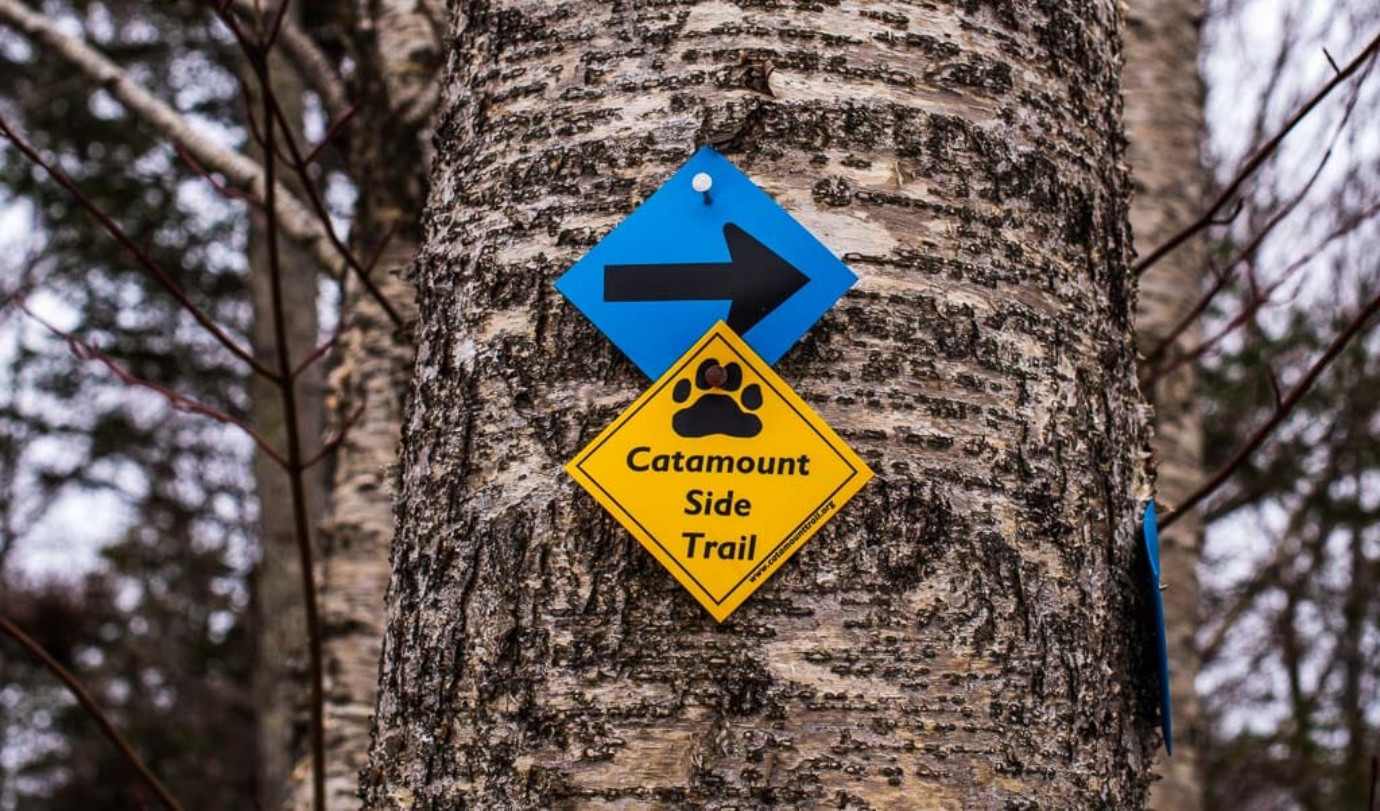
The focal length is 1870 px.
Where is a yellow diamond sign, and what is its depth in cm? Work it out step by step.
Position in the image: (721, 470)
Edge pixels: (605, 429), (834, 512)
Size in pixels = √((834 - 605)² + (512 - 429)²) = 244 px
Physical size ≈ 11.1 cm
Depth = focal length · physical size / size in pixels = 1870 · 11.1 / 244 = 85.1 cm
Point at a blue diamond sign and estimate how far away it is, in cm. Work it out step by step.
Position in the image: (705, 271)
Edge pixels: (557, 284), (836, 256)
Size in pixels = √((836 - 557)² + (284 - 256)²) = 280 px
Physical size ≈ 13.1 cm
Depth = focal length · physical size / size in pixels = 1870 · 13.1 / 280 = 87.5 cm
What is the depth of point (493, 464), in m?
0.886
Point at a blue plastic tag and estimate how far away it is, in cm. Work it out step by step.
Position in the image: (1158, 621)
Edge pixels: (1150, 500), (1169, 753)
Size in pixels = √((1169 - 1150)² + (753 - 500)²) = 254 px
Physical size ≈ 13.0 cm
Depth = focal length · physical size / size in pixels = 1870 · 13.0 / 254 = 95.7 cm
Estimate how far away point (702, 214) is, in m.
0.875
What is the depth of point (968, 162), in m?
0.901
